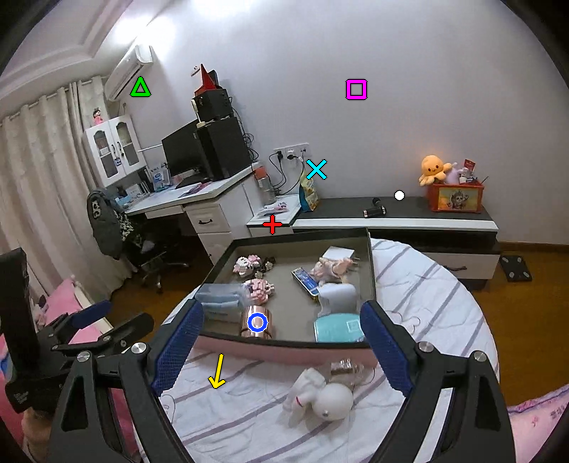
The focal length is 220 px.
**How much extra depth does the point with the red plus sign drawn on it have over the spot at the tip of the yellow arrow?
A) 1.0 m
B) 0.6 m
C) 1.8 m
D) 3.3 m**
A

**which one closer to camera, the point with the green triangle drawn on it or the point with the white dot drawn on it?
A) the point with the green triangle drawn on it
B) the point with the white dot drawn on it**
B

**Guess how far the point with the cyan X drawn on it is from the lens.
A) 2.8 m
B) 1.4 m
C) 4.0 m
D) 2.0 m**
B

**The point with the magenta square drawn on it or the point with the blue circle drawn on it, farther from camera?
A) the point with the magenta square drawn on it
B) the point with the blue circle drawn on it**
A

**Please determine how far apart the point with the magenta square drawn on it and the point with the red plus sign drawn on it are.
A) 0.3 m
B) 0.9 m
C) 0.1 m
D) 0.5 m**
B

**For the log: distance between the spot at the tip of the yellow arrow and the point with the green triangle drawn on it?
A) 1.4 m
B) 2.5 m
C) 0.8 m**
B

